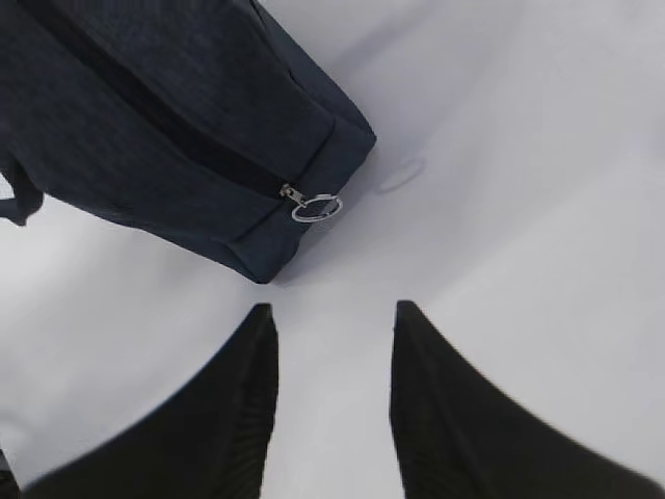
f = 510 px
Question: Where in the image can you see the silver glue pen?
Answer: not in this picture

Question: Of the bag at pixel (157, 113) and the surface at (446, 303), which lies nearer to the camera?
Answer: bag at pixel (157, 113)

